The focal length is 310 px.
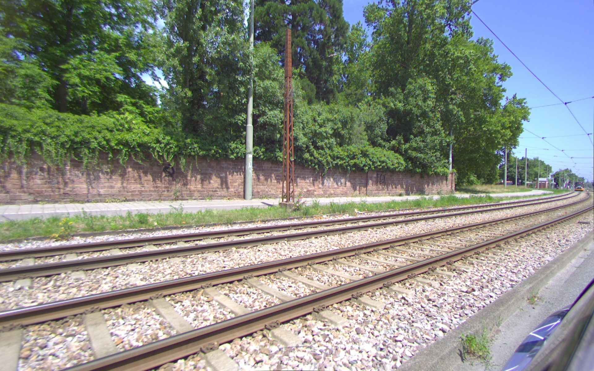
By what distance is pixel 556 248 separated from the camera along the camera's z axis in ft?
22.5

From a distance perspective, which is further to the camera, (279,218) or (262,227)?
(279,218)

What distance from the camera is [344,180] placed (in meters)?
21.7

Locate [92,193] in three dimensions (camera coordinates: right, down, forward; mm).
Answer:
(-7987, 424, 12261)

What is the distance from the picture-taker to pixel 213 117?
636 inches

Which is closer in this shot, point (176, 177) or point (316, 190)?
point (176, 177)

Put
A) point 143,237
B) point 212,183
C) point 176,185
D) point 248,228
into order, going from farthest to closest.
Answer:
point 212,183
point 176,185
point 248,228
point 143,237

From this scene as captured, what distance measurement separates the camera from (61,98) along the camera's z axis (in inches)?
815

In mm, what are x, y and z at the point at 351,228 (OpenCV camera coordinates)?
(1610, 1229, 8446)

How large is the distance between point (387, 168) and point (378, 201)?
7.15 metres

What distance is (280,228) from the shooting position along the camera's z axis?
344 inches

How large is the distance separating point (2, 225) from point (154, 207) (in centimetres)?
474

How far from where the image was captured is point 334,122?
20833 mm

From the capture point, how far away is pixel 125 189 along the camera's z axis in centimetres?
1303

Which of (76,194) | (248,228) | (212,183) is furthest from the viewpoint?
(212,183)

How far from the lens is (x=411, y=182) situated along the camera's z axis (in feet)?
89.6

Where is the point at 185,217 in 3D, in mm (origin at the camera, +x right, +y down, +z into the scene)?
(-3151, 994, 8982)

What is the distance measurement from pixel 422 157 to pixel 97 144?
75.2 feet

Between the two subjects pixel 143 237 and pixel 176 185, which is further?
pixel 176 185

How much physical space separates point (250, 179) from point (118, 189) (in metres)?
6.01

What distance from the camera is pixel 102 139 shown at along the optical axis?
12.1 m

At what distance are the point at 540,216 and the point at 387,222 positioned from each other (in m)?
9.06

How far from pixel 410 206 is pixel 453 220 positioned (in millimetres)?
5005
